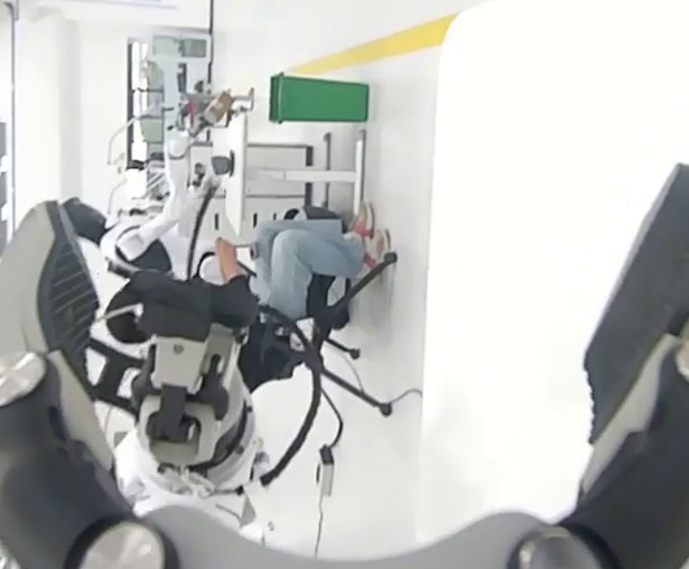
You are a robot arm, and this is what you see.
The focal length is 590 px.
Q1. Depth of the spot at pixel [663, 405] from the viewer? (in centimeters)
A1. About 7.2 centimeters.

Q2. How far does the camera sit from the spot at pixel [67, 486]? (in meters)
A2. Approximately 0.075 meters.

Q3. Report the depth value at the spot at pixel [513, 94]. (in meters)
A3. About 0.427 meters.

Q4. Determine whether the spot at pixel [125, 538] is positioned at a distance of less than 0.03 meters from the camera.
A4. no

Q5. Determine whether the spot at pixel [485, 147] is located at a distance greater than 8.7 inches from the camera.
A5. yes

